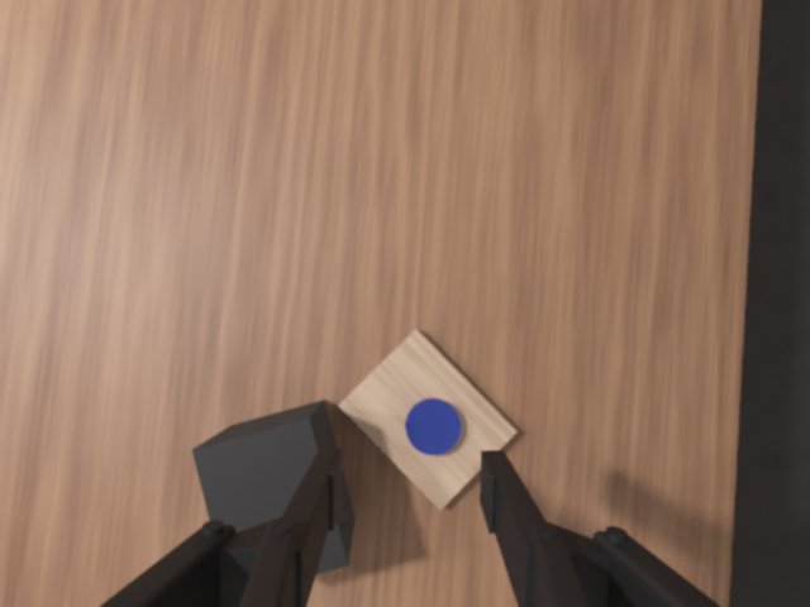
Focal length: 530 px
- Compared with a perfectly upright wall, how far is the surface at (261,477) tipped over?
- 90 degrees
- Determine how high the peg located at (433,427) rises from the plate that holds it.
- 0.6 cm
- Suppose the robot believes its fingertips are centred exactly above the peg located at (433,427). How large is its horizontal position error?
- 1.7 cm
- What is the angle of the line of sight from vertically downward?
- 4 degrees
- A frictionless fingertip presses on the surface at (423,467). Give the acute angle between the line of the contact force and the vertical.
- 0 degrees
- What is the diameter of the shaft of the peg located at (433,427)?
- 2.8 cm
